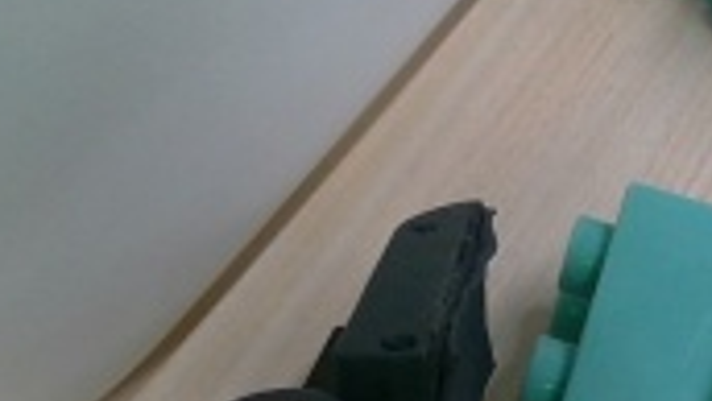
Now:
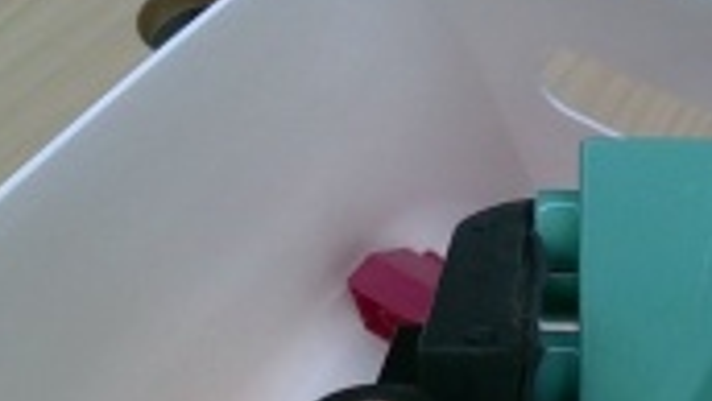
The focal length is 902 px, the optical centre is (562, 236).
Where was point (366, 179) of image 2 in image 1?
out of view
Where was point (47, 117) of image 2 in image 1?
out of view
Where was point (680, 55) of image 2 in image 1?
out of view
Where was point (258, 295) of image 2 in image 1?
out of view
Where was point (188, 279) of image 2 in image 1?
out of view
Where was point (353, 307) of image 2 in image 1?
out of view
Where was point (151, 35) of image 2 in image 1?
out of view
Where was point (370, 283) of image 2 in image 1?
out of view
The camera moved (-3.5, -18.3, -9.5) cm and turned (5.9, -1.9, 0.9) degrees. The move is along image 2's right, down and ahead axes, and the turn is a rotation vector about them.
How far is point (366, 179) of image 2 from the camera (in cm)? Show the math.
Match in image 1: out of view, so can't triangulate
Depth by eye ~ 28.6 cm
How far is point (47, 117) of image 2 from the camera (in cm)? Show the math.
Match in image 1: out of view, so can't triangulate
Depth by eye ~ 36.8 cm
